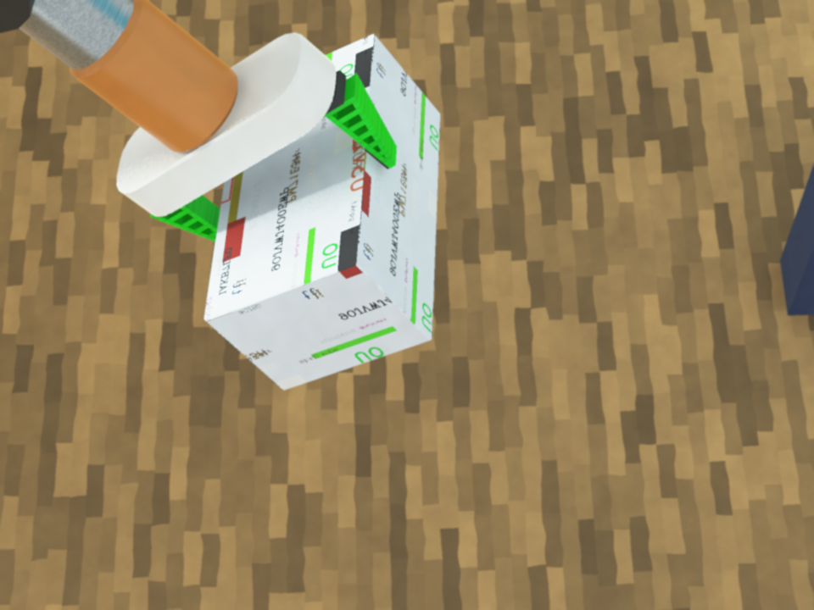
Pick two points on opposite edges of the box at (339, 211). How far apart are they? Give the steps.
True span ≈ 11.1 cm
Edge pixels: (220, 207), (435, 215)
Apparent span = √((435 - 220)² + (215 - 207)²) = 215 px
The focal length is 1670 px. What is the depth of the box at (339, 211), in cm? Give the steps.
Distance from the camera = focal length × true span / apparent span = 1670 × 11.1 / 215 = 86.2 cm
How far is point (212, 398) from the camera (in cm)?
208.4
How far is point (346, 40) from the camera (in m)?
2.318
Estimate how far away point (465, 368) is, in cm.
209.0
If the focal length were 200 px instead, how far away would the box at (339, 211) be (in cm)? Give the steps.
Distance from the camera = focal length × true span / apparent span = 200 × 11.1 / 215 = 10.3 cm
